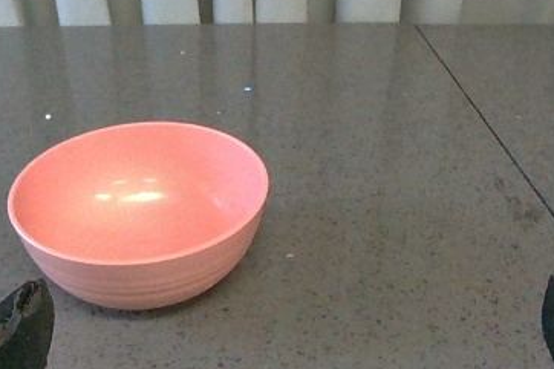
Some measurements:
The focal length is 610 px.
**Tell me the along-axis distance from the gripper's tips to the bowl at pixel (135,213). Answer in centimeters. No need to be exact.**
around 24 centimeters

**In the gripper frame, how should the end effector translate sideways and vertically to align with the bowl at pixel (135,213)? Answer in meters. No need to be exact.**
0.07 meters left / 0.16 meters down

